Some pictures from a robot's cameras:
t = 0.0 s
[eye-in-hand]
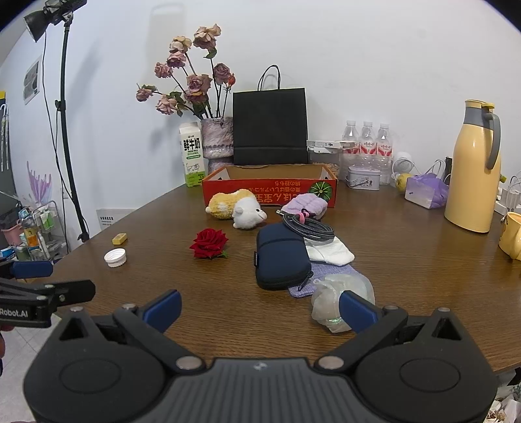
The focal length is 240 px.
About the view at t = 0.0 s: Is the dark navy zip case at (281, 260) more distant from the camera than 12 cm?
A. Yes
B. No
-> A
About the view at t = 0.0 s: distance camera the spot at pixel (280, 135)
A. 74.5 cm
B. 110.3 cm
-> A
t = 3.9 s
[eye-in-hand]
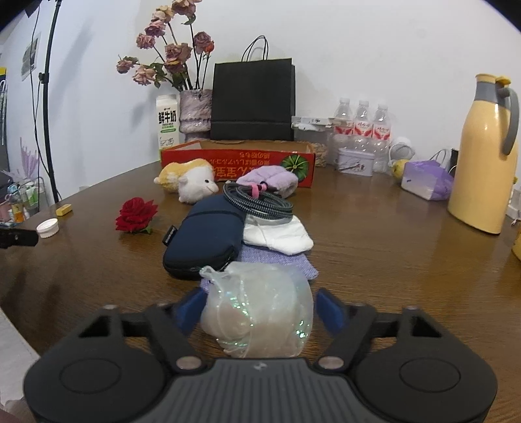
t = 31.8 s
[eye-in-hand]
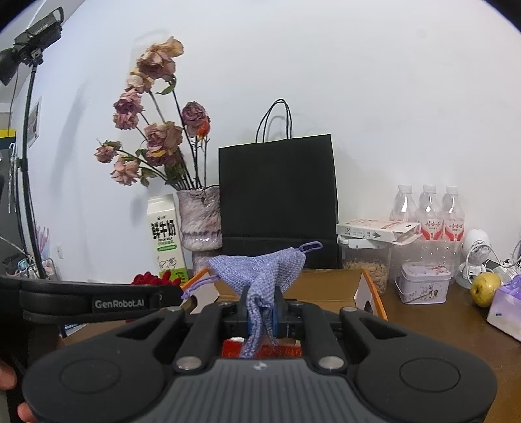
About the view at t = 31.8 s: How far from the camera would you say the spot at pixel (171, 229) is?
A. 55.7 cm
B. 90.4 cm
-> A
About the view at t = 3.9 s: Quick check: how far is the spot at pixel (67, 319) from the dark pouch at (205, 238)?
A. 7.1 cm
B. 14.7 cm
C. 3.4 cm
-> B
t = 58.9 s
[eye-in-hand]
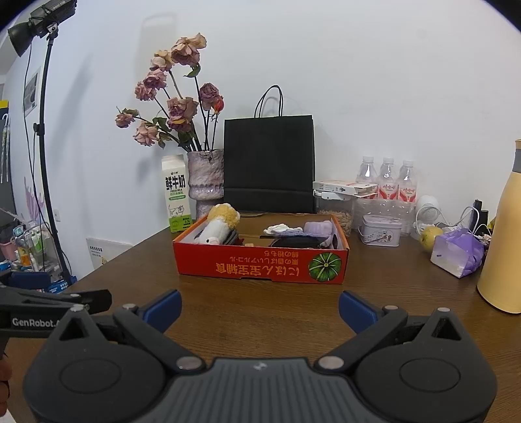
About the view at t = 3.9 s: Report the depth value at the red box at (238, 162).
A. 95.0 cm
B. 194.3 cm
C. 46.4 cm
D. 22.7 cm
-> C
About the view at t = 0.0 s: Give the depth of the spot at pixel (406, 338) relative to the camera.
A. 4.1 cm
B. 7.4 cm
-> B
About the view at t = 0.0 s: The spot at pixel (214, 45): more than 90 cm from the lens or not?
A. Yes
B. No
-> B
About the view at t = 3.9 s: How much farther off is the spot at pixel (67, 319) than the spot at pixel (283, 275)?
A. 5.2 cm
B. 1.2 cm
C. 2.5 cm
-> C
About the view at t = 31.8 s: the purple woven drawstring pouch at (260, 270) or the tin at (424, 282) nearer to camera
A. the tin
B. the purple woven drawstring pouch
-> B
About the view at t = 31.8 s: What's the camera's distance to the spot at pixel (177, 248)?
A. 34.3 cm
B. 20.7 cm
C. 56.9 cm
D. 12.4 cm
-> C
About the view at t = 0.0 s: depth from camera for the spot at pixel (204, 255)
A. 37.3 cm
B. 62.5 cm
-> A
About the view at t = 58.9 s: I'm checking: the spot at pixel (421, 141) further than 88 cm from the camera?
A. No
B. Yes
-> A
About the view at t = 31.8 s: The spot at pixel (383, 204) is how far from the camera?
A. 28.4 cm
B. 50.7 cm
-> B
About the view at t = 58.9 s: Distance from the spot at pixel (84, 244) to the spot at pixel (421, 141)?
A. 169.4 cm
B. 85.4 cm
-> A
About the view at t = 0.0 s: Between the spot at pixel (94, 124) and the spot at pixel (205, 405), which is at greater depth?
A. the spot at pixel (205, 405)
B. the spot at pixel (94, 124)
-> B
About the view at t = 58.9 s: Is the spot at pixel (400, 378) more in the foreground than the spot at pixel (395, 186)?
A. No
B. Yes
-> B
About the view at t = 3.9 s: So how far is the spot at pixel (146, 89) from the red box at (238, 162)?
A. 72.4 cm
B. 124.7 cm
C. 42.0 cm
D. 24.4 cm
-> A
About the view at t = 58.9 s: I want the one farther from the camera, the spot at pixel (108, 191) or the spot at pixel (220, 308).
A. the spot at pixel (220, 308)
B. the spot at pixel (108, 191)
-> B
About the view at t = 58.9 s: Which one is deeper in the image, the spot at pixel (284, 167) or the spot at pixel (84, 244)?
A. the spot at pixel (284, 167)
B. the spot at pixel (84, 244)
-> B
